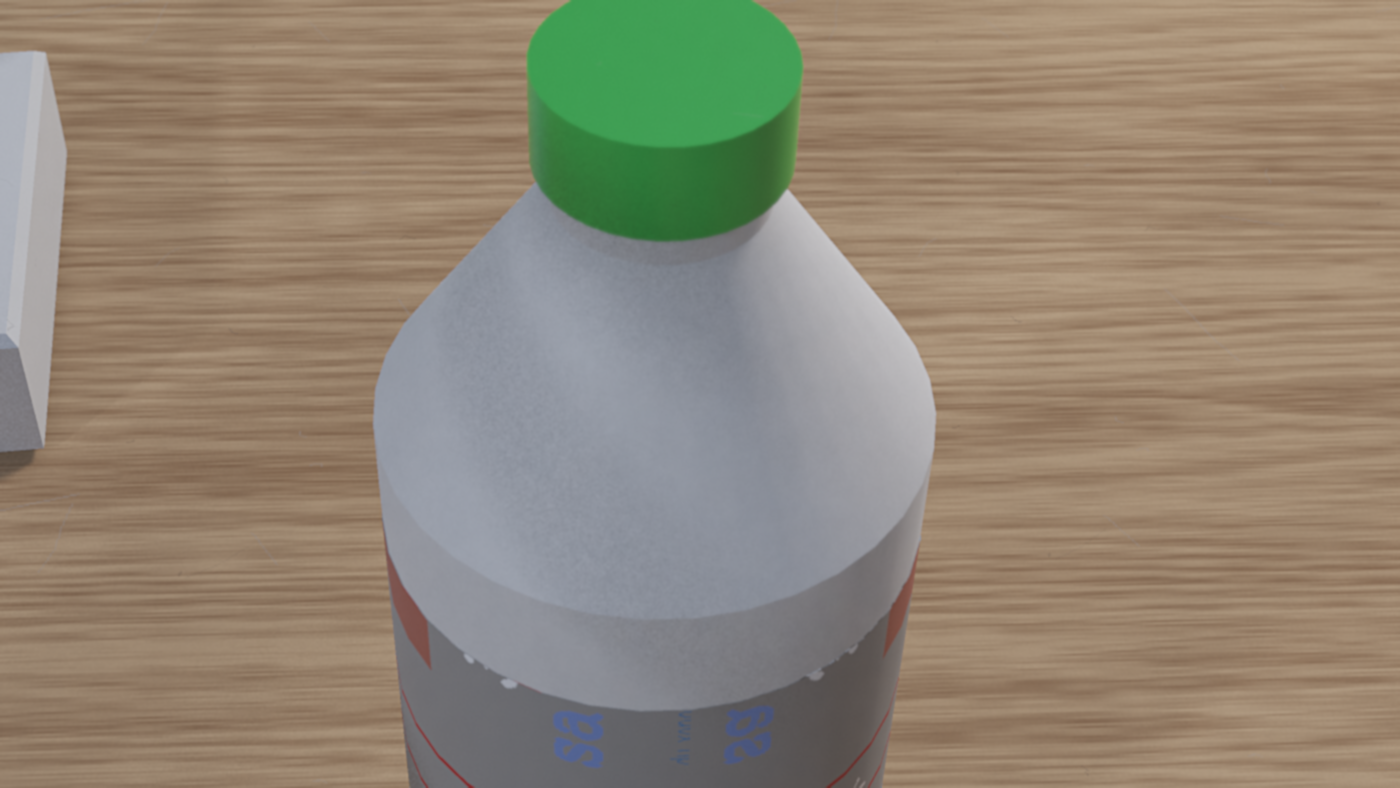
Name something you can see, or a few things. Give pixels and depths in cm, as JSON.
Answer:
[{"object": "bottle", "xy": [653, 442], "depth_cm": 25.0}]

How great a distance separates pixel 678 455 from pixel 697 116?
1.54 inches

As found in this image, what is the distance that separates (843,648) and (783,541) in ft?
0.077

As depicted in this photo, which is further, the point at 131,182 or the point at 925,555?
the point at 131,182

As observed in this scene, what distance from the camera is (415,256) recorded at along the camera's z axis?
477 millimetres

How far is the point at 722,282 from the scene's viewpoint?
248mm

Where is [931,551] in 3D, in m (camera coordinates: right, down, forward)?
(0.044, 0.030, 0.423)

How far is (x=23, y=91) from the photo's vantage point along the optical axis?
0.462 metres

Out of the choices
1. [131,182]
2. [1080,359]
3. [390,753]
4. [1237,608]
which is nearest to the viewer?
[390,753]

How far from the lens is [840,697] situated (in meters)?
0.281

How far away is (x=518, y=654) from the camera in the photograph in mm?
265

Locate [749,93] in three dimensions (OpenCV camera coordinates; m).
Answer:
(0.005, -0.032, 0.239)

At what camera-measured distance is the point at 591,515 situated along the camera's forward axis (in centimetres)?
25.3

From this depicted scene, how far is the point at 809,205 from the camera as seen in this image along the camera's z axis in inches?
19.40

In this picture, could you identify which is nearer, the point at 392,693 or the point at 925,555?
the point at 392,693

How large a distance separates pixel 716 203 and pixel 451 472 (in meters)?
0.048

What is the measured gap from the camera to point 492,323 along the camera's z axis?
0.257 m

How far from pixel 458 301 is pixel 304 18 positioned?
289 mm
